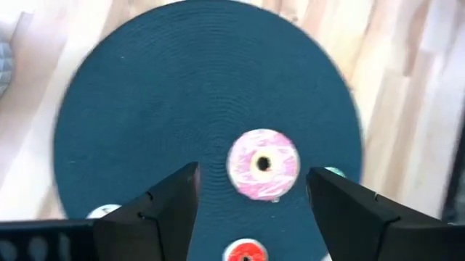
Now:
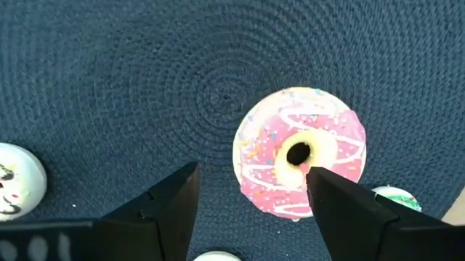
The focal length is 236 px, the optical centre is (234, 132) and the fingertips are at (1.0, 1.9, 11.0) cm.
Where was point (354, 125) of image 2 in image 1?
[283, 139]
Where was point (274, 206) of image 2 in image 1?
[258, 193]
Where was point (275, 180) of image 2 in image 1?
[253, 178]
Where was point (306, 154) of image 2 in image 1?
[268, 162]
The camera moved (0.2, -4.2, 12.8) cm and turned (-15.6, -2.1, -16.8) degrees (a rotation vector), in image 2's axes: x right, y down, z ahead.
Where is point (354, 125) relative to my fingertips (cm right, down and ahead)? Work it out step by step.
Match in image 1: (283, 139)
Lens distortion: small
With the camera's turn undone = (283, 139) rotated by (15.6, 2.1, 16.8) degrees = (298, 90)
Disparity in x = 298 - 354 = -56 px
Pixels from centre = 298 - 234 = 64 px
Depth = (focal length * move right - pixels from centre * move ahead) / disparity = (236 * 0.2 - 64 * 12.8) / (-56) = (47.2 - 819.2) / (-56) = -772 / (-56) = 13.8 cm
Right of the camera = (x - centre x) * depth / focal length = (354 - 234) * 13.8 / 236 = 7.0 cm
Down from the camera = (y - centre y) * depth / focal length = (125 - 132) * 13.8 / 236 = -0.4 cm
From the fingertips = (right, down, depth) - fingertips = (7.0, -0.4, 13.8) - (1.0, 1.9, 11.0) = (6.0, -2.3, 2.8) cm
Is that point where the fingertips would close? no
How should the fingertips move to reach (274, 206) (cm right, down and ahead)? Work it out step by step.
Match in image 1: (258, 193)
Lens distortion: small
With the camera's turn undone = (258, 193) rotated by (15.6, 2.1, 16.8) degrees = (257, 134)
Disparity in y = 134 - 206 = -72 px
Pixels from centre = 134 - 132 = 2 px
Depth = (focal length * move down - pixels from centre * move ahead) / disparity = (236 * (-4.2) - 2 * 12.8) / (-72) = (-991.2 - 25.6) / (-72) = -1016.8 / (-72) = 14.1 cm
Right of the camera = (x - centre x) * depth / focal length = (274 - 234) * 14.1 / 236 = 2.4 cm
Down from the camera = (y - centre y) * depth / focal length = (206 - 132) * 14.1 / 236 = 4.4 cm
From the fingertips = (right, down, depth) - fingertips = (2.4, 4.4, 14.1) - (1.0, 1.9, 11.0) = (1.4, 2.5, 3.1) cm
Is that point where the fingertips would close? no
